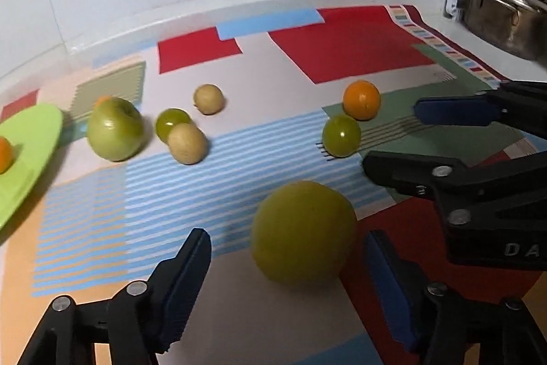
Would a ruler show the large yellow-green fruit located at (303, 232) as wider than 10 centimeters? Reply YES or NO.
NO
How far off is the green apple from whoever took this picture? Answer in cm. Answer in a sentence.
The green apple sits 17.8 centimeters from the camera.
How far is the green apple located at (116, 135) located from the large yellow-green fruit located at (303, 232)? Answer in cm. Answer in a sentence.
The distance from the green apple to the large yellow-green fruit located at (303, 232) is 15.5 centimeters.
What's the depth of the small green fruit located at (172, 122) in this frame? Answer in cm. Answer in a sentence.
The small green fruit located at (172, 122) appears at a camera distance of 19.8 centimeters.
